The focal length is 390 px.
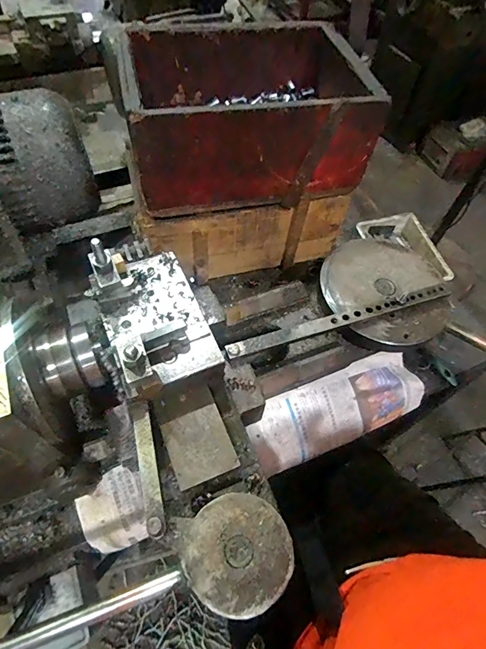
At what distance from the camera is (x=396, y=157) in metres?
2.266

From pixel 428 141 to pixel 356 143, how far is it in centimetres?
199.5

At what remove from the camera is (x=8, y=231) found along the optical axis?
0.525 m

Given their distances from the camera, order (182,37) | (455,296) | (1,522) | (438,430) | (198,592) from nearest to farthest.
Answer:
(198,592) → (1,522) → (182,37) → (438,430) → (455,296)

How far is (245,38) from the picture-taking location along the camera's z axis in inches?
24.79

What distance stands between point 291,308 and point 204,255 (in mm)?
190

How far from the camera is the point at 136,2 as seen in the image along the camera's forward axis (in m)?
1.001

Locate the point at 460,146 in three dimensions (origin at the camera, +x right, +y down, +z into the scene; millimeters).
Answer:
(1193, -976, 2186)

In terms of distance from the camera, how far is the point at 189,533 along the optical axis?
373 mm

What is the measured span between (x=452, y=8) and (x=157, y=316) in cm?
221.1

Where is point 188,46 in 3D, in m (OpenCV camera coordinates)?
(-0.087, -0.437, 0.617)

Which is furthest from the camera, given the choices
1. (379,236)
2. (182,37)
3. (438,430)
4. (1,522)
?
(438,430)

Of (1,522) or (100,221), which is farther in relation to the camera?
(100,221)

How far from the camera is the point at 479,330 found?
5.651 feet

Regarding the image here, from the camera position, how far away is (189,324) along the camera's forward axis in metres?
0.462

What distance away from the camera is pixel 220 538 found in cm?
37.2

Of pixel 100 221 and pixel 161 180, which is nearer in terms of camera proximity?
pixel 161 180

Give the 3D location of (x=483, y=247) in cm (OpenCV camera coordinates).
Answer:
(114.5, -36.8, 189.6)

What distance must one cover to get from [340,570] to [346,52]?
0.731m

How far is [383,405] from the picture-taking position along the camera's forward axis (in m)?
0.625

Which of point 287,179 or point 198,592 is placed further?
point 287,179

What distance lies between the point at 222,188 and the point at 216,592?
0.500 meters

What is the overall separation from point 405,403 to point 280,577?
37.9 cm
